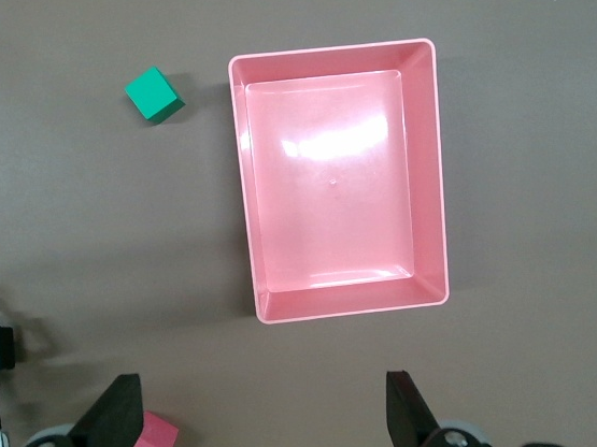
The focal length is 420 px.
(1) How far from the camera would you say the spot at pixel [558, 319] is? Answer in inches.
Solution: Maybe 25.0 inches.
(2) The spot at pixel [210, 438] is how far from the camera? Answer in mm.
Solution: It's 631 millimetres away.
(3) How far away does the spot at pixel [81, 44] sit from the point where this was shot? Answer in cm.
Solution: 55.3 centimetres or so.
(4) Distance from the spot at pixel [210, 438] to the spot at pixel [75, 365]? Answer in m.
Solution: Around 0.230 metres.
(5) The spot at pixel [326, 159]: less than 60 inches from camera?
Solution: yes
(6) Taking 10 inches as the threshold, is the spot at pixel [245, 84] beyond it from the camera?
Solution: yes
